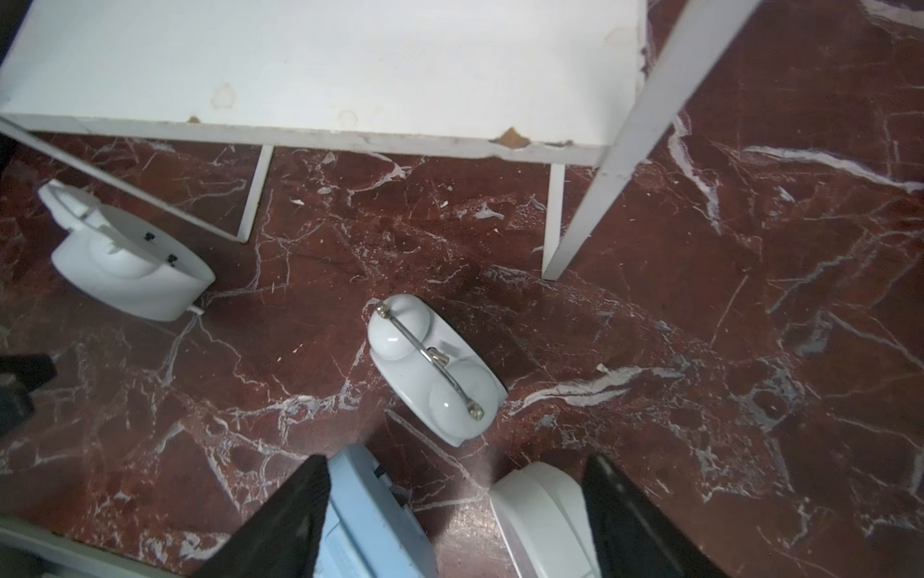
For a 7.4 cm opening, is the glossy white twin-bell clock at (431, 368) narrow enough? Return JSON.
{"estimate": true}
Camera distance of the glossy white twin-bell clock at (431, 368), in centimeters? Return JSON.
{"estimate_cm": 17.4}
